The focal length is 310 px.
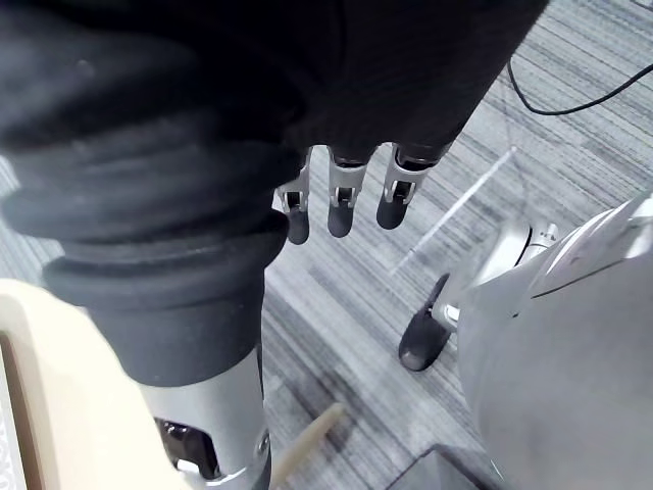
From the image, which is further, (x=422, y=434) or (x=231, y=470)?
(x=422, y=434)

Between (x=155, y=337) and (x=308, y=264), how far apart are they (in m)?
0.61

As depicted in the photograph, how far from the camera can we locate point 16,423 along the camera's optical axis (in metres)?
0.28

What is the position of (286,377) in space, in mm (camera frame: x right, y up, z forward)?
(-65, -255, 654)

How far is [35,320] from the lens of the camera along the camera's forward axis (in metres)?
0.30

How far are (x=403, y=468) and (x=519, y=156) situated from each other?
62.0cm

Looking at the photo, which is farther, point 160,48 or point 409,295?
point 409,295

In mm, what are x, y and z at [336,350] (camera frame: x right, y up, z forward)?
(40, -191, 630)

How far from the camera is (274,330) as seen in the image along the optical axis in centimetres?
67.3

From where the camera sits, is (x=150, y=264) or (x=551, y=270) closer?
(x=150, y=264)

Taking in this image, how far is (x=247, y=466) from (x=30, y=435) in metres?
0.35

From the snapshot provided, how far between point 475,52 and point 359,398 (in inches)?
25.08

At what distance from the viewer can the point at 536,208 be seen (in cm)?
56.0

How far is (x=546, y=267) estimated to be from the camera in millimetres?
183

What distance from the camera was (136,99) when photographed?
0.125 feet

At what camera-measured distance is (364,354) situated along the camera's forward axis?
61.4 centimetres

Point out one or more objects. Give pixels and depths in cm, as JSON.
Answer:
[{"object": "tan chair", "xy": [41, 409], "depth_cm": 28.9}, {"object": "grey striped floor", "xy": [337, 317], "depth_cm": 63.8}]

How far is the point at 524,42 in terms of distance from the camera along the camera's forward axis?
0.59 m
